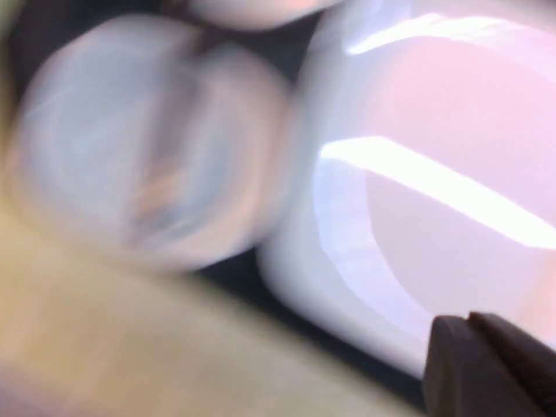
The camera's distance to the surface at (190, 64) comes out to 0.32m.
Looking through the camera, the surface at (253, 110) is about 0.32m away.
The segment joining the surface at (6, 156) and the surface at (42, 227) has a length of 0.05m.
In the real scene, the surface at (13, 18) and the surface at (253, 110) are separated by 0.15m, point to point.
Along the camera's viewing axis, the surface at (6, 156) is 0.31m out.
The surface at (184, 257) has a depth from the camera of 0.31m.
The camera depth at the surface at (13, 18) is 0.32m.
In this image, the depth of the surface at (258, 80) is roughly 0.32m.
